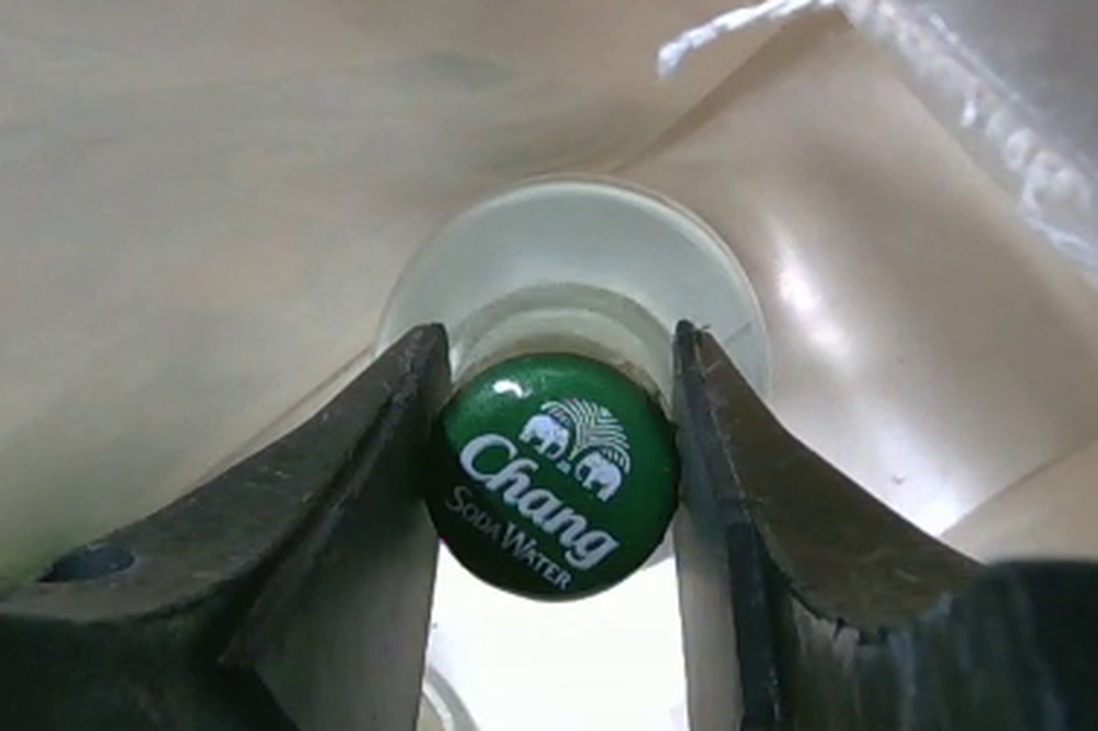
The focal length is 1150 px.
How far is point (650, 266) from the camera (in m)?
0.166
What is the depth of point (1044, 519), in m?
0.253
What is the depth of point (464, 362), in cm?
13.6
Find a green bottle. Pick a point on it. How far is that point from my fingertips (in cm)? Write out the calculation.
Where the fingertips would meet: pixel (557, 353), depth: about 14.9 cm
Green bottle: pixel (572, 473), depth: about 9.5 cm
Ahead = object depth - fingertip depth = 9.5 - 14.9 = -5.4 cm
Right of the fingertips: about 0.3 cm
Down from the fingertips: about 0.3 cm
Total distance = sqrt(ahead^2 + right^2 + down^2) = sqrt((-5.4)^2 + 0.3^2 + 0.3^2) = 5.4 cm
